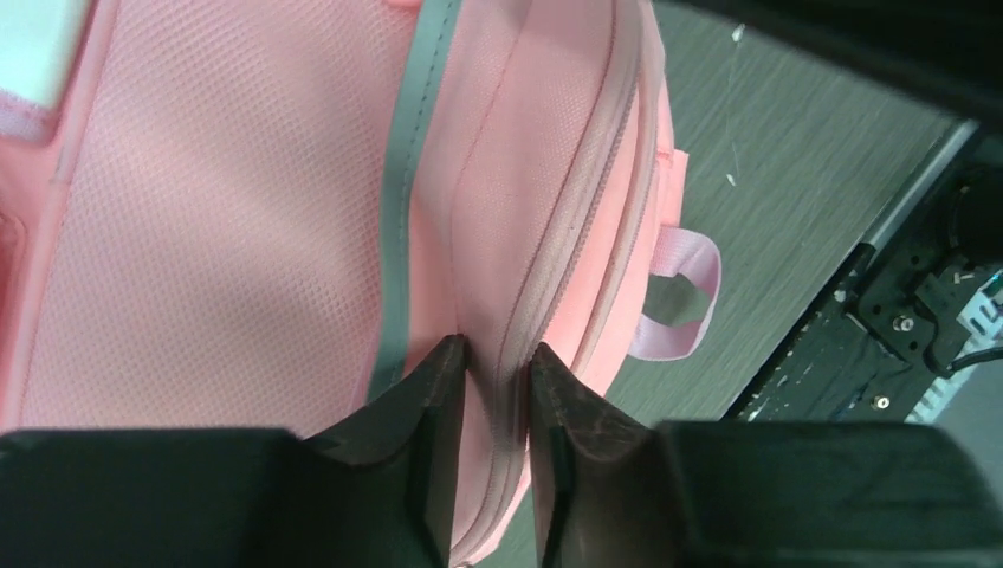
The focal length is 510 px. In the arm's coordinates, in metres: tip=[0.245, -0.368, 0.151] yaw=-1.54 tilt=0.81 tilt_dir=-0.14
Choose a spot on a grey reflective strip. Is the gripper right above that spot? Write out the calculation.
Grey reflective strip: pixel (407, 201)
Where the gripper would land: (490, 348)
Error right in the picture ≈ -0.023 m
Error up in the picture ≈ 0.045 m
Picture right, in the arm's axes = (cos(yaw), sin(yaw)) = (cos(-1.54), sin(-1.54)) = (0.031, -1.000)
Picture up, in the arm's axes = (-sin(yaw), cos(yaw)) = (1.000, 0.031)
Move = error right × picture right + error up × picture up = -0.023 × (0.031, -1.000) + 0.045 × (1.000, 0.031) = (0.044, 0.024) m
New position = tip + move = (0.245, -0.368) + (0.044, 0.024) = (0.289, -0.344) m
Distance to move = √(0.044² + 0.024²) = 0.050 m
Lined up (within 0.02 m)? 0.050 ≥ 0.02, so no
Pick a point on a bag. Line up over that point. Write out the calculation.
Bag: pixel (214, 213)
Where the gripper would land: (490, 348)
Error right in the picture ≈ -0.084 m
Error up in the picture ≈ 0.041 m
Picture right, in the arm's axes = (cos(yaw), sin(yaw)) = (cos(-1.54), sin(-1.54)) = (0.031, -1.000)
Picture up, in the arm's axes = (-sin(yaw), cos(yaw)) = (1.000, 0.031)
Move = error right × picture right + error up × picture up = -0.084 × (0.031, -1.000) + 0.041 × (1.000, 0.031) = (0.038, 0.085) m
New position = tip + move = (0.245, -0.368) + (0.038, 0.085) = (0.283, -0.283) m
Distance to move = √(0.038² + 0.085²) = 0.093 m
Lined up before moving (within 0.02 m)? 0.093 ≥ 0.02, so no
